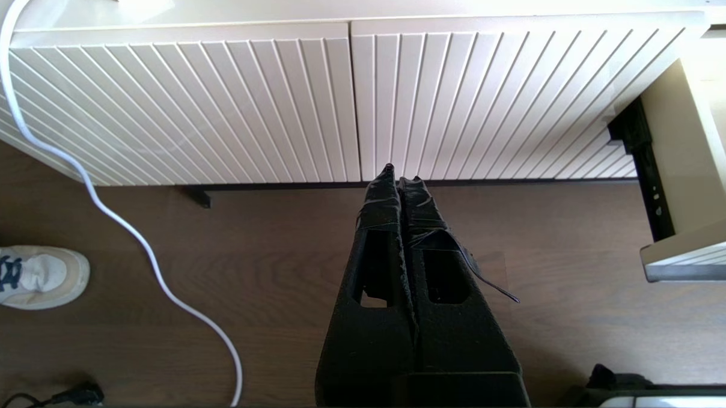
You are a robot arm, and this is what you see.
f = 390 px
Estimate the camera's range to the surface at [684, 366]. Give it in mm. 654 millimetres.
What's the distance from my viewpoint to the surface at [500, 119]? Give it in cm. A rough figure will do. 45 centimetres.
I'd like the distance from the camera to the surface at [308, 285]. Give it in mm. 763 millimetres.
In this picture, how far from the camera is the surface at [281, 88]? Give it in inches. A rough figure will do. 15 inches.
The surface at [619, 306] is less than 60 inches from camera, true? Yes.
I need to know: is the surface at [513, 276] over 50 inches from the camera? No.
